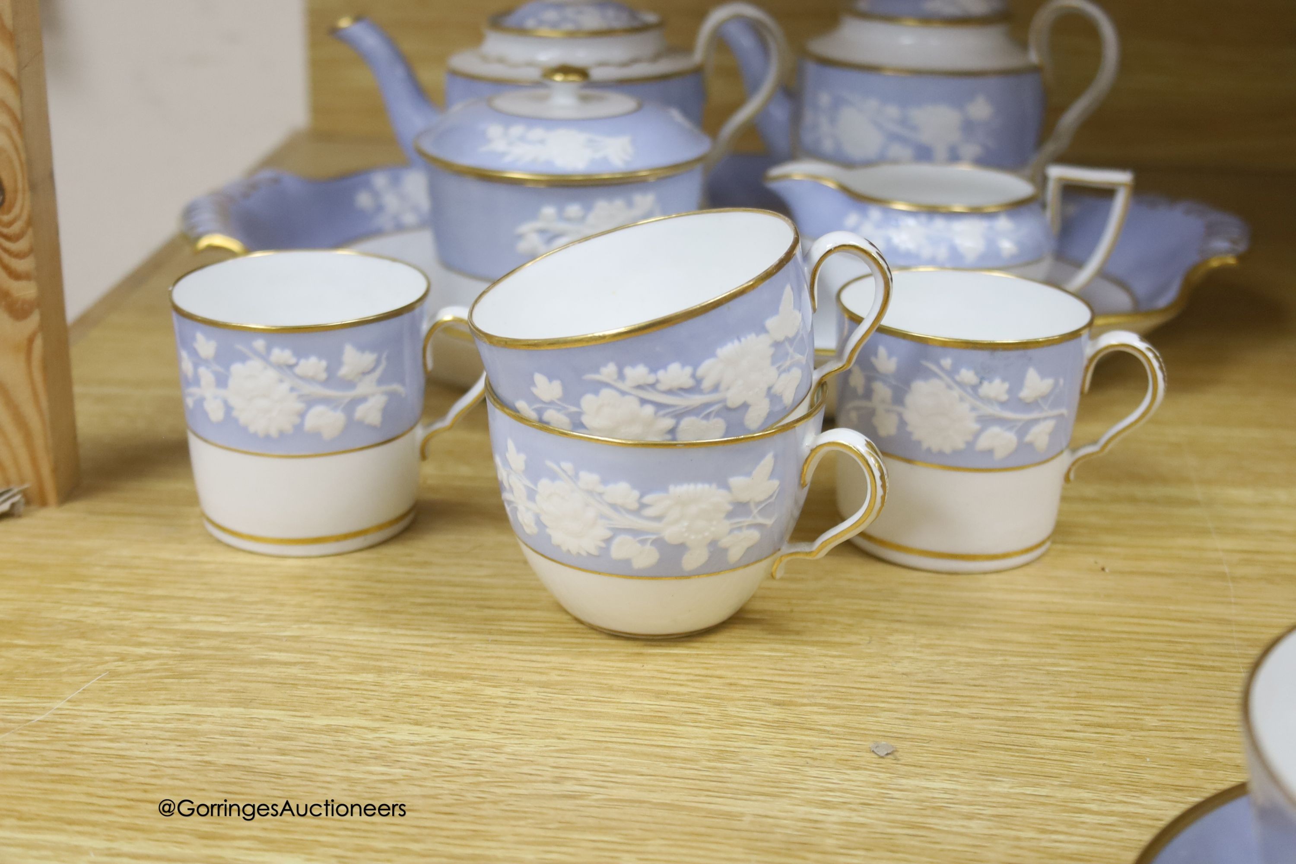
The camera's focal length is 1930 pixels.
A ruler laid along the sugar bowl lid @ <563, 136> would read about 94 millimeters.
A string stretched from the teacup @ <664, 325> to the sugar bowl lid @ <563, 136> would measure 151 millimeters.
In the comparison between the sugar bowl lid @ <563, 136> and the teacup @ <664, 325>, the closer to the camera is the teacup.
